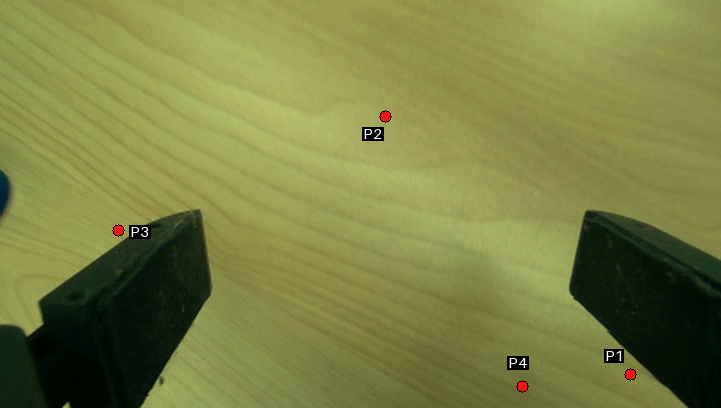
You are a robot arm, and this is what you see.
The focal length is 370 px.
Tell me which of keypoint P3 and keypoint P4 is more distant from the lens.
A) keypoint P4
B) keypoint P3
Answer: B
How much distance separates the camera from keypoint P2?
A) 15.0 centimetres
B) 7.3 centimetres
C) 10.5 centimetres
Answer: A
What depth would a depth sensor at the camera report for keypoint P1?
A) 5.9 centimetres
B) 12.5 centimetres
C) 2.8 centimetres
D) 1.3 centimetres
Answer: B
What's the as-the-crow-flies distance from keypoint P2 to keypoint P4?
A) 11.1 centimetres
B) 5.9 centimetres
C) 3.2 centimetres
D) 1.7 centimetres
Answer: A
